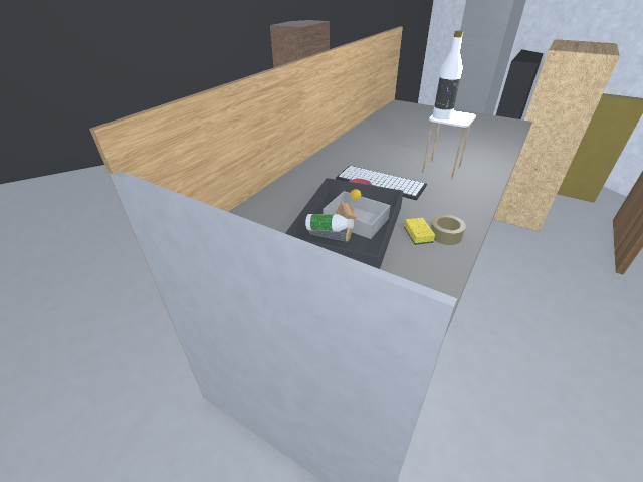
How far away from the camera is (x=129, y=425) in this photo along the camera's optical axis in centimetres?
152.3

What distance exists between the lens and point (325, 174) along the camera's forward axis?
155.7 centimetres

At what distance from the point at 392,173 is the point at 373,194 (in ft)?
0.92

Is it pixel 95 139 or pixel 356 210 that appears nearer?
pixel 95 139

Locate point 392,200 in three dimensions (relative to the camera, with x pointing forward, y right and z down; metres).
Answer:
(1.321, 0.266, -0.153)

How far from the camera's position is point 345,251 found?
1026 millimetres

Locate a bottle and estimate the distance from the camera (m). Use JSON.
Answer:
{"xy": [328, 222], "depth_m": 1.093}

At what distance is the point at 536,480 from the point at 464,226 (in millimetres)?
1040

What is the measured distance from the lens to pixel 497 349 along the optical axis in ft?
5.90

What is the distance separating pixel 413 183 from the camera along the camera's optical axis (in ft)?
4.75

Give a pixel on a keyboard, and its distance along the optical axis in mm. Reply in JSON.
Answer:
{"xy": [384, 180], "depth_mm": 1474}

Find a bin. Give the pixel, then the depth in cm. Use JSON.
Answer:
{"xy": [363, 212], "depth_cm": 130.3}

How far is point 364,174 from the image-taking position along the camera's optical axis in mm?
1517

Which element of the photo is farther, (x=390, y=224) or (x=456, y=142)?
(x=456, y=142)

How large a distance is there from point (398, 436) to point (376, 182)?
3.086 ft

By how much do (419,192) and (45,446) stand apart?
1854 mm

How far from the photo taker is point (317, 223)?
3.627 ft

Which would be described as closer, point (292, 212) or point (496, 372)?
point (292, 212)

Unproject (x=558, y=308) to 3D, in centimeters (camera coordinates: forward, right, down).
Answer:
(200.7, 134.7, 38.6)

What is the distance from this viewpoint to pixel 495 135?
74.33 inches
